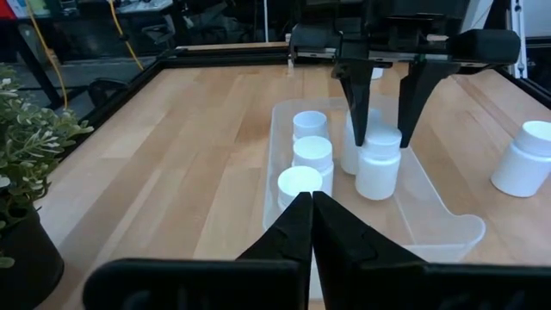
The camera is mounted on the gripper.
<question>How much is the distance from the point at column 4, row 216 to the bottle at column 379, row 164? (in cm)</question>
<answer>The point at column 4, row 216 and the bottle at column 379, row 164 sit about 28.3 cm from each other.</answer>
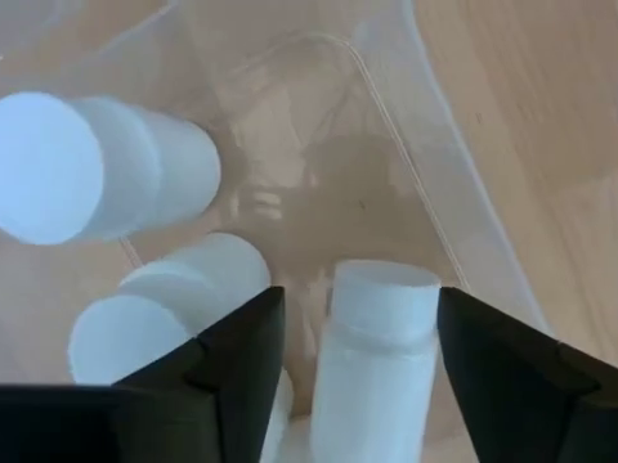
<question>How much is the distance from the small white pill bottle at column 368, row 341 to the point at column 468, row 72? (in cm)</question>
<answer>The small white pill bottle at column 368, row 341 and the point at column 468, row 72 sit about 10.5 cm from each other.</answer>
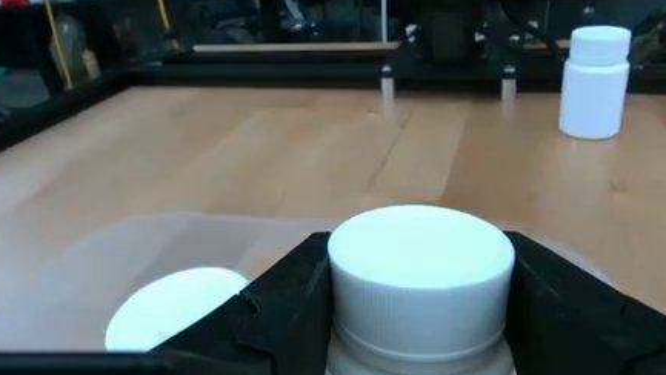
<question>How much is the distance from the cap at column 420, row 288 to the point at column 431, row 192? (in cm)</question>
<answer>The cap at column 420, row 288 and the point at column 431, row 192 sit about 22.4 cm from each other.</answer>
